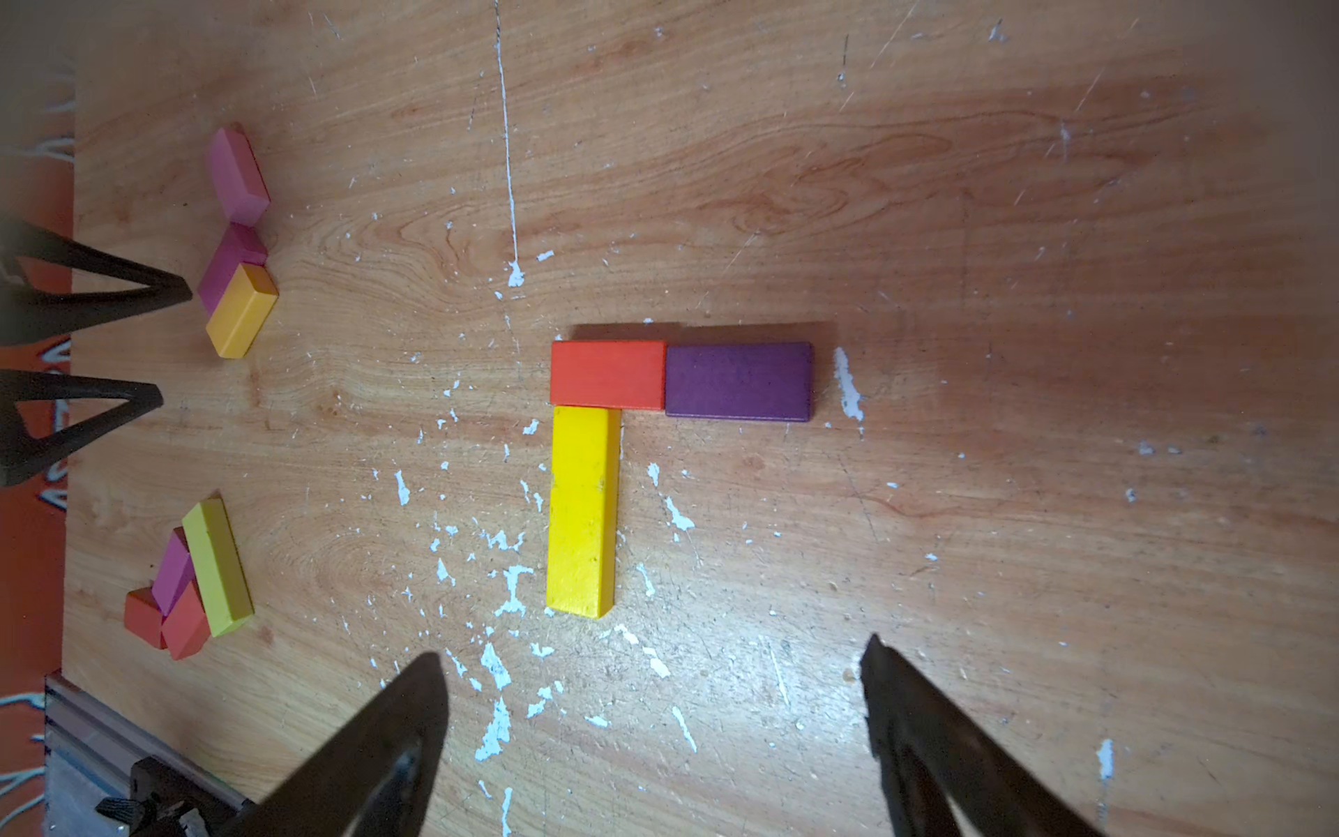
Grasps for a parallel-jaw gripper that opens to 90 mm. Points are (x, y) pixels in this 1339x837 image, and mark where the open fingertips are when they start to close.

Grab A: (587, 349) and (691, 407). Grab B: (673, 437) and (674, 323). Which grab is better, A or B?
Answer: B

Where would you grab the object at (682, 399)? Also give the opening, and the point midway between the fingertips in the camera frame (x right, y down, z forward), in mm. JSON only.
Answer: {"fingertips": [[618, 313], [656, 442]], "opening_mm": 60, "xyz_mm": [-9, -14, 220]}

